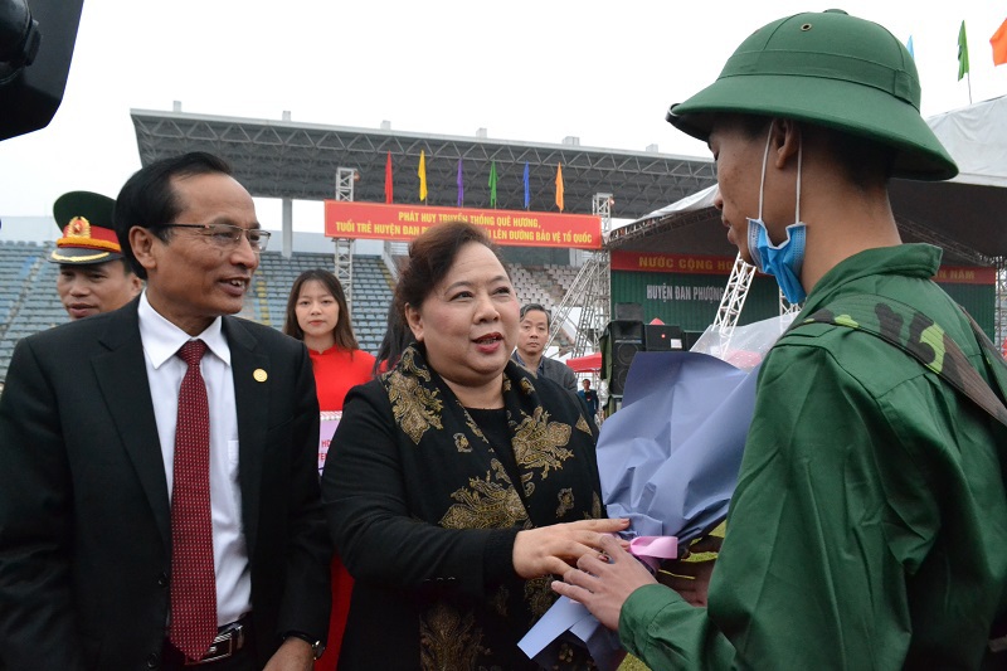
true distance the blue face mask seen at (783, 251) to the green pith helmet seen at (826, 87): 16 cm
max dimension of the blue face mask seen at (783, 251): 17 cm
